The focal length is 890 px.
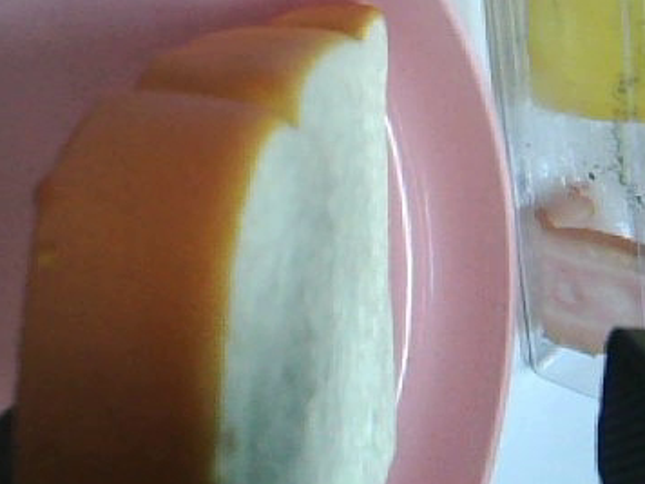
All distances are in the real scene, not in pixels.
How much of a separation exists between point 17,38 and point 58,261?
9.0 cm

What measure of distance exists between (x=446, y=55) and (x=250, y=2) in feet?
0.154

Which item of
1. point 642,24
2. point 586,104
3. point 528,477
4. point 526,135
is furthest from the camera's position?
point 528,477

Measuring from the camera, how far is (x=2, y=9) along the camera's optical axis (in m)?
0.150

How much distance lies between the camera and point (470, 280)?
0.229 m

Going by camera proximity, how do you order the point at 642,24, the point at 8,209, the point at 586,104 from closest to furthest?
the point at 8,209 < the point at 642,24 < the point at 586,104

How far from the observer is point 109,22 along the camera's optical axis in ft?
0.540

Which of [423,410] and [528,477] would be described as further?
[528,477]

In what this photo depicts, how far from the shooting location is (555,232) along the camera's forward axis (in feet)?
0.919

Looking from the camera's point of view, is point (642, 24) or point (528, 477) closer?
point (642, 24)

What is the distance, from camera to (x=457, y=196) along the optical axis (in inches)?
8.75

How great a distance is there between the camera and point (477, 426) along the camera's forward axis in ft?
0.764

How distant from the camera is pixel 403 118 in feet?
0.701

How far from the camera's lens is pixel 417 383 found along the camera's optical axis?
0.234 meters

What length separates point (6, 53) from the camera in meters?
0.152

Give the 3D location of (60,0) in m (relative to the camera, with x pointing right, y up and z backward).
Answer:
(-0.046, 0.042, -0.157)

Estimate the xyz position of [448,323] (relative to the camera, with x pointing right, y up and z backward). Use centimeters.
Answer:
(3.3, -2.1, -23.2)

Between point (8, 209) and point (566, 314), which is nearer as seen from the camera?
point (8, 209)

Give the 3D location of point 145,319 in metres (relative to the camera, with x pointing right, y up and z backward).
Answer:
(-0.014, -0.006, -0.075)

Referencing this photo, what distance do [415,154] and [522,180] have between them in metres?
0.078

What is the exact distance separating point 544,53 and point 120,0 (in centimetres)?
14.2

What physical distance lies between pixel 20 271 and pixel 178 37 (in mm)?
53

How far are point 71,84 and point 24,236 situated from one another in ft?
0.092
